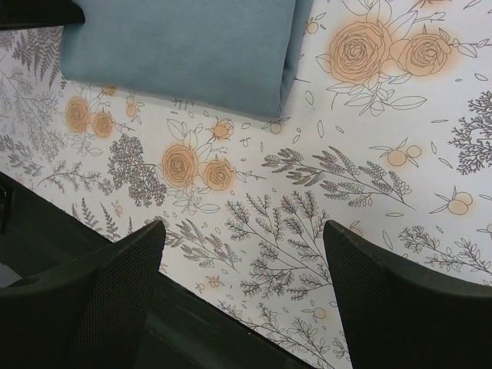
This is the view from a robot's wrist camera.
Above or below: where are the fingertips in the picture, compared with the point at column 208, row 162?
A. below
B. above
A.
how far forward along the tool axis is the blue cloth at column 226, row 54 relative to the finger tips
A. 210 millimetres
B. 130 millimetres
B.
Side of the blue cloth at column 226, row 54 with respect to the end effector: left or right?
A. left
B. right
A.
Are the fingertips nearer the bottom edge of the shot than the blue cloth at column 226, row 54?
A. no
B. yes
B.
